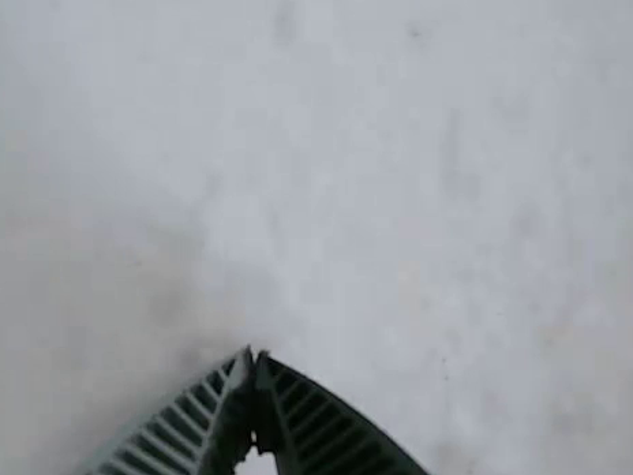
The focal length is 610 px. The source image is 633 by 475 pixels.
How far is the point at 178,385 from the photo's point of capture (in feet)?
0.441

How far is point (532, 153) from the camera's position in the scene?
141 millimetres

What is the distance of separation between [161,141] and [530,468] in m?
0.109

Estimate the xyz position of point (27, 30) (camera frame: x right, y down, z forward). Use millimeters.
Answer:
(-64, -46, 137)

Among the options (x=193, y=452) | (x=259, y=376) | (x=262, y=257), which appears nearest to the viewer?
(x=193, y=452)

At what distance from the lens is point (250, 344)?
0.445 ft

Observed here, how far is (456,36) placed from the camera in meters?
0.141

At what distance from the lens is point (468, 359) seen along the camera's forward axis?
138 mm

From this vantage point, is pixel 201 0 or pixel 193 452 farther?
pixel 201 0

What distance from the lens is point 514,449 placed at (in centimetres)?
13.7

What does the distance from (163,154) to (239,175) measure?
0.058 ft

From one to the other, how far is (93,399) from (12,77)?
7.4 cm

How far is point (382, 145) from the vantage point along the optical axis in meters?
0.139

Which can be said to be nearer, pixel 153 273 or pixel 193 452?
pixel 193 452

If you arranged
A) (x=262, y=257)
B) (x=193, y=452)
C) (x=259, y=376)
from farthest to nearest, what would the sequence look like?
(x=262, y=257) > (x=259, y=376) > (x=193, y=452)

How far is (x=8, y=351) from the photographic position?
0.133 meters

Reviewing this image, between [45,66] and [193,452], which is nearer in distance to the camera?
[193,452]

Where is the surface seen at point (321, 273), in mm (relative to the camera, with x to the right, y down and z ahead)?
(1, 8, 137)

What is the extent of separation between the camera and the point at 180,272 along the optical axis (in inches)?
5.34

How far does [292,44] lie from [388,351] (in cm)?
7.2

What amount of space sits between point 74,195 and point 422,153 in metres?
0.078

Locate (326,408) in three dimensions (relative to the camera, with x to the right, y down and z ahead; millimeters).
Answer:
(2, 30, 105)

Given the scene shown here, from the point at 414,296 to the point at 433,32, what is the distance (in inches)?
2.33
